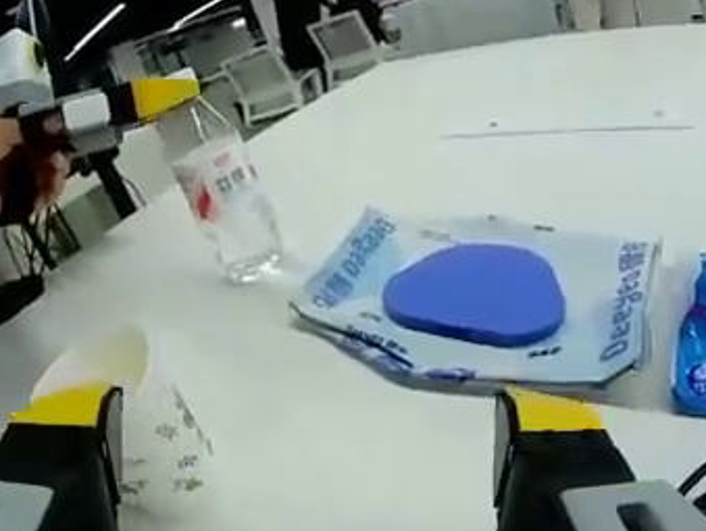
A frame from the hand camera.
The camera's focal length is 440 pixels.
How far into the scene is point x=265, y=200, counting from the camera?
Point x=265, y=200 sits about 34 centimeters away.
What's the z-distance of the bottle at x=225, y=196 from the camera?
Close to 31 centimeters.
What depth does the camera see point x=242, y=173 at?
About 32 centimeters.
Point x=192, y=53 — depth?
Somewhere near 458 centimeters.
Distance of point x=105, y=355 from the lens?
It's 18 centimeters away.
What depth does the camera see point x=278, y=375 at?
Close to 26 centimeters.
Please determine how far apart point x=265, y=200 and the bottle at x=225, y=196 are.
approx 4 centimeters
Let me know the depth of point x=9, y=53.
Maybe 21 centimeters.
